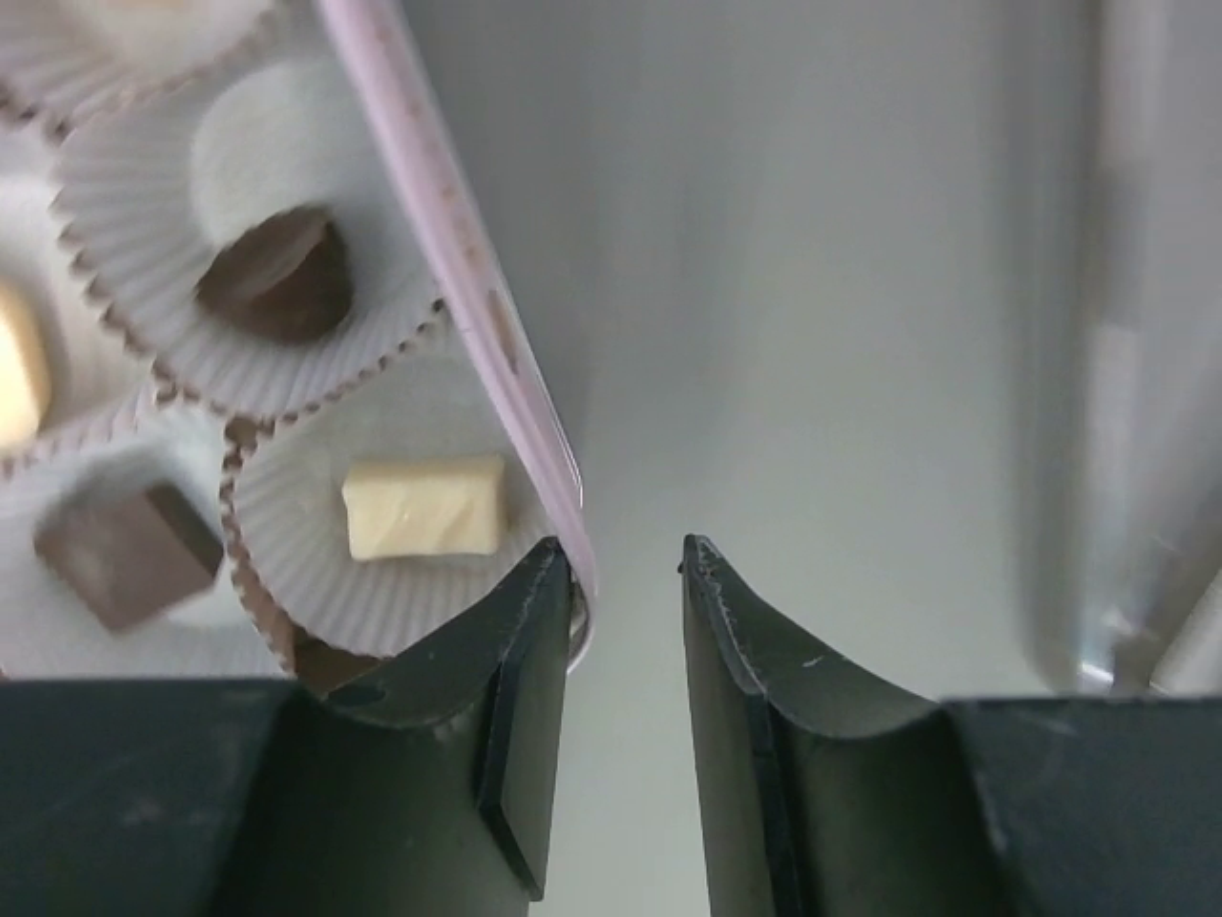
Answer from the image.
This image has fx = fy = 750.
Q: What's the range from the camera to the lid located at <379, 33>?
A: 14.4 centimetres
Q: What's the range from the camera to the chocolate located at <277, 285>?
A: 15.6 centimetres
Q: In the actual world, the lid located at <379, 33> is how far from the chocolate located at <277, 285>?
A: 5.4 centimetres
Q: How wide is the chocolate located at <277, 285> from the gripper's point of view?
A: 3.1 centimetres
